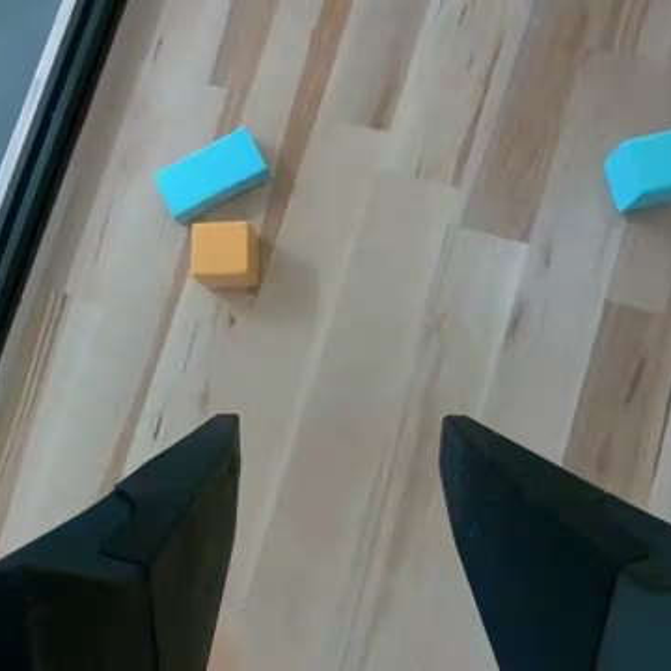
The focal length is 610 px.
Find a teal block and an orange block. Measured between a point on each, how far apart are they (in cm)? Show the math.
Teal block: pixel (211, 176), depth ≈ 34.2 cm
Orange block: pixel (224, 252), depth ≈ 31.9 cm
Offset across the image ≈ 4.8 cm
Depth offset = 34.2 - 31.9 = 2.3 cm
Straight-line distance = sqrt(offset across the image^2 + depth offset^2) = sqrt(4.8^2 + 2.3^2) = 5.3 cm
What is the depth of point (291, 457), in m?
0.33
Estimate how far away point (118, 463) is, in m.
0.34
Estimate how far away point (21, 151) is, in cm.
36.0
